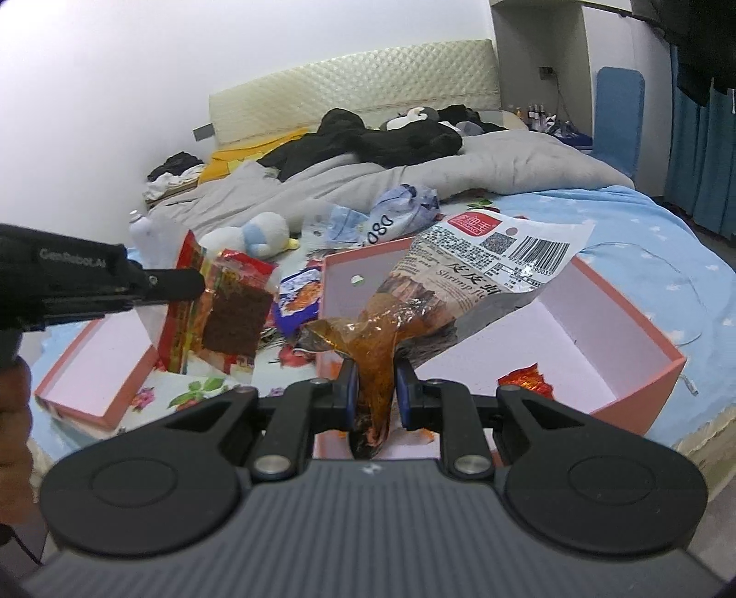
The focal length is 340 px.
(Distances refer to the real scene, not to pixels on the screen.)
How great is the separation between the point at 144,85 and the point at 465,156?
226.1cm

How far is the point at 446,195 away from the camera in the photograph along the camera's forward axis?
2.690 ft

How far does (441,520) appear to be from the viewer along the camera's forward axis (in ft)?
0.14

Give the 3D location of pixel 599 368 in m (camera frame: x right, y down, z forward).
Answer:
(0.266, 0.098, 0.329)

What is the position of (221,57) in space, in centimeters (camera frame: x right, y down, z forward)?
(-100.3, -149.3, 170.0)

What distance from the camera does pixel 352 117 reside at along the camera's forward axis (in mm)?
1270

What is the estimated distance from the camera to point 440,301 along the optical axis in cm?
13.8

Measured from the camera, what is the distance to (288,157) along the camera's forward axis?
1.16 meters

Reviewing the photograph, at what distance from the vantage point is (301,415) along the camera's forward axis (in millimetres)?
76

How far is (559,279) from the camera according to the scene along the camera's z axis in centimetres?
40.0

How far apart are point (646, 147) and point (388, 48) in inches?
68.08

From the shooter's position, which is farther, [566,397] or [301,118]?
[301,118]

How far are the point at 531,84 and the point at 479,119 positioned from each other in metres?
0.68

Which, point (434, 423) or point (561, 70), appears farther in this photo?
point (561, 70)

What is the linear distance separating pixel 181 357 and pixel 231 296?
2.06 inches

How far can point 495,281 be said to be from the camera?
0.15 m

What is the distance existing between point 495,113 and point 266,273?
5.791 ft

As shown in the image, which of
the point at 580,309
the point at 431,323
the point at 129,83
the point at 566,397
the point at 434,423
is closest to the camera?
the point at 434,423

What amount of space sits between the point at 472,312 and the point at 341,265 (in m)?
0.36

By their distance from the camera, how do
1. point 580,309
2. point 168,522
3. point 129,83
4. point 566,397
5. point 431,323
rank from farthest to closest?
point 129,83 > point 580,309 > point 566,397 > point 431,323 > point 168,522

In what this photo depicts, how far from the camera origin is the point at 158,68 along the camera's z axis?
1.66 meters

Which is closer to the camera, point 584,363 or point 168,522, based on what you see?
point 168,522

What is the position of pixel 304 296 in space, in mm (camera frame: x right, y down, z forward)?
(-113, 18, 546)
